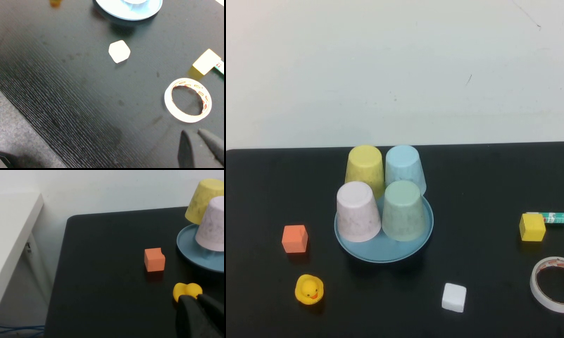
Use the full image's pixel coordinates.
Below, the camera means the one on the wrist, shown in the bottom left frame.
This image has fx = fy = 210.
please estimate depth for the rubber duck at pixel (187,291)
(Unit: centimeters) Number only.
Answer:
42.7
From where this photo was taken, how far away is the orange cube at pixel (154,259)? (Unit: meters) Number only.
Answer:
0.501
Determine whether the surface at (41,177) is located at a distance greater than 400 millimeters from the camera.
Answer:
yes
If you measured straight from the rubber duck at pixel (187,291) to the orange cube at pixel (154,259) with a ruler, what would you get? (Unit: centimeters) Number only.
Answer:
10.9
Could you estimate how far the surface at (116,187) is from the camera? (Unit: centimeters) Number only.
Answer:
73.5
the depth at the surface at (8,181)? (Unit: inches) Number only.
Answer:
27.5
